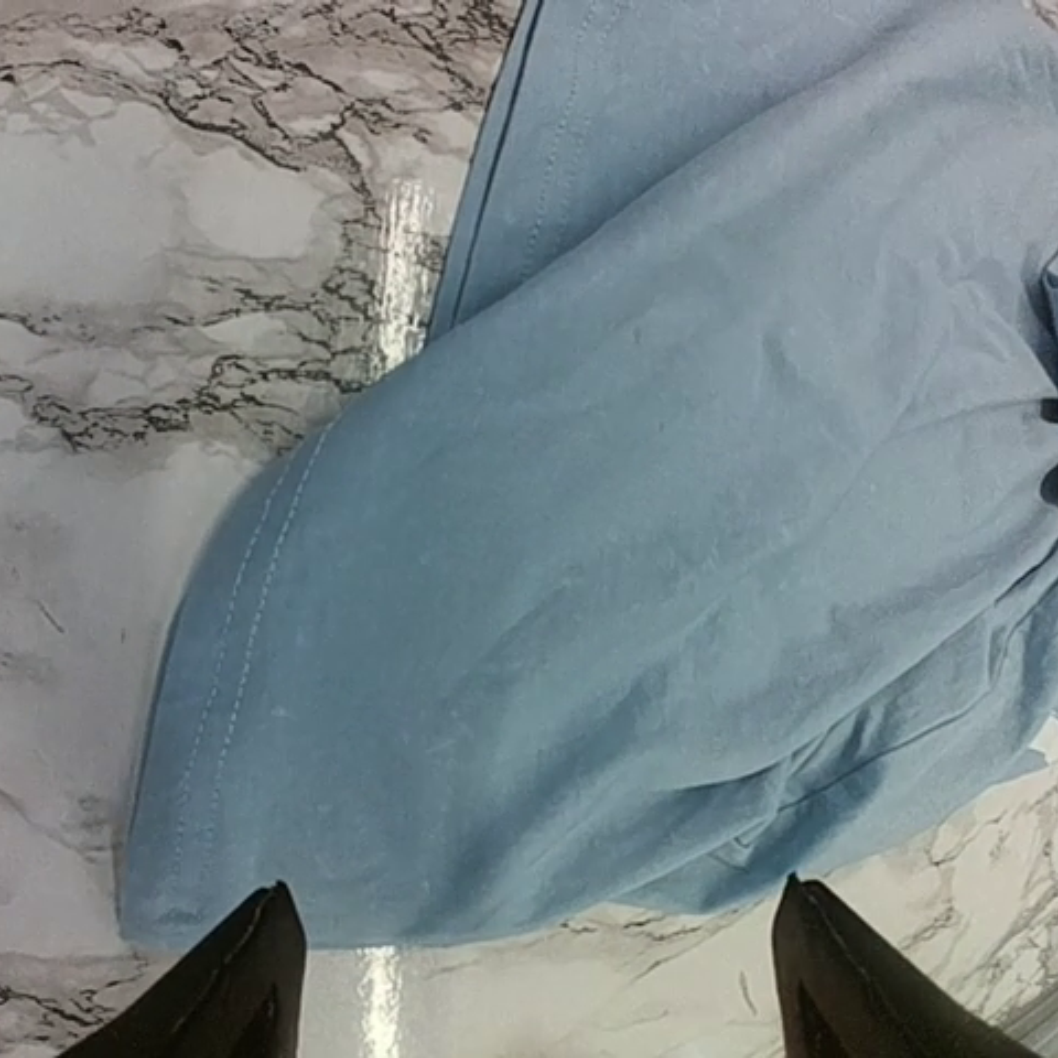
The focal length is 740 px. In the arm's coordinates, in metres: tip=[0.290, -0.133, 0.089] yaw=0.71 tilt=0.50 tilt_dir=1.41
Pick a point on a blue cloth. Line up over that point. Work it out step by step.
Blue cloth: at (779, 505)
Where the gripper would land: (403, 736)
Error right in the image ~ 0.110 m
Error up in the image ~ 0.049 m
Image right, in the arm's axes = (cos(yaw), sin(yaw)) = (cos(0.71), sin(0.71)) = (0.758, 0.652)
Image up, in the arm's axes = (-sin(yaw), cos(yaw)) = (-0.652, 0.758)
Move = error right * image right + error up * image up = 0.110 * (0.758, 0.652) + 0.049 * (-0.652, 0.758) = (0.051, 0.109) m
Target = tip + move = (0.290, -0.133) + (0.051, 0.109) = (0.341, -0.024) m
Distance to move = sqrt(0.051**2 + 0.109**2) = 0.120 m
Lined up to begin with (within 0.02 m)? 0.120 >= 0.02, so no
